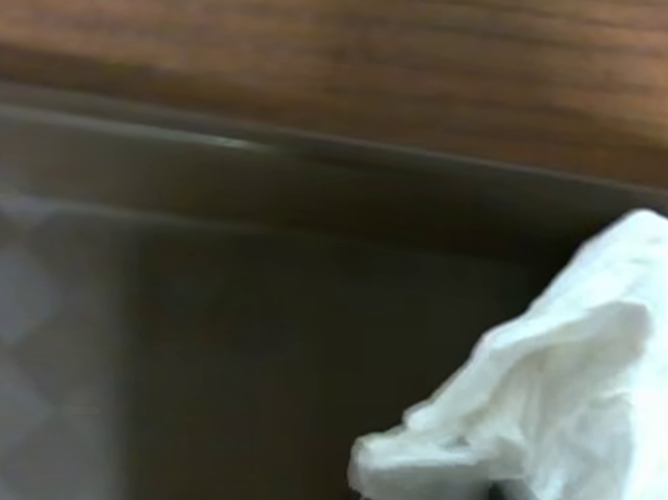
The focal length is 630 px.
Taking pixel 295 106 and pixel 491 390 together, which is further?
pixel 295 106

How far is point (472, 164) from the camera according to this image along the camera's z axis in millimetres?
111

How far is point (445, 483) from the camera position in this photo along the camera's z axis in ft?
0.272

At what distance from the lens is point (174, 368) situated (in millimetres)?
108

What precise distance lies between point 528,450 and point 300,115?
0.225ft

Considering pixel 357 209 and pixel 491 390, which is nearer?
pixel 491 390

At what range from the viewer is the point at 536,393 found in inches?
3.49

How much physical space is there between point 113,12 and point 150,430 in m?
0.070

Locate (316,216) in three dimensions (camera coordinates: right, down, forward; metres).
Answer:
(-0.003, -0.006, 0.112)

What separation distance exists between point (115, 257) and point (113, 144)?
0.018 meters

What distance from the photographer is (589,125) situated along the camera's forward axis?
4.65 inches

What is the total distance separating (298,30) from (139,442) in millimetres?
76

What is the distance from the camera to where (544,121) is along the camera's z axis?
118 millimetres

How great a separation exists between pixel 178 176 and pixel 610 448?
0.080 meters

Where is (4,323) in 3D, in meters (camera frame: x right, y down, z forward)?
(-0.051, 0.012, 0.107)

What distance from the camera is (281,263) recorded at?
4.36 inches

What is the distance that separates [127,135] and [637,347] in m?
0.086

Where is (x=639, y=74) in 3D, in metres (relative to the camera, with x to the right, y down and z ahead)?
(0.060, -0.035, 0.119)

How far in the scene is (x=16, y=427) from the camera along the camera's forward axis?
0.106 meters

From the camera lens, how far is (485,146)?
11.7 cm
